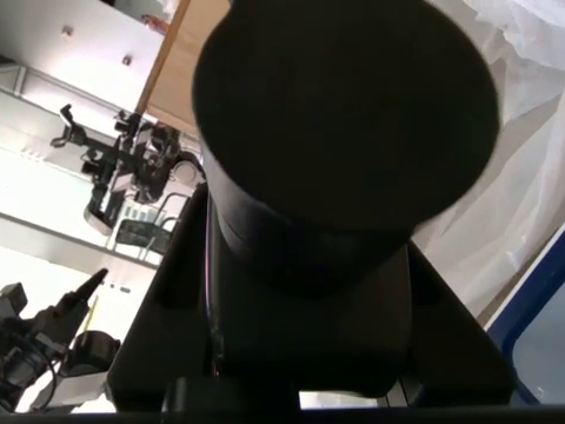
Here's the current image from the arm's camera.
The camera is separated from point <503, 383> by 0.07m.
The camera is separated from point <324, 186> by 0.04m.
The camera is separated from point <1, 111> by 3.19m.
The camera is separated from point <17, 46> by 3.69m.
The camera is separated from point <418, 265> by 0.10m.
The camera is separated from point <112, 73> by 3.94m.
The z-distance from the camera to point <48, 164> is 3.44m.
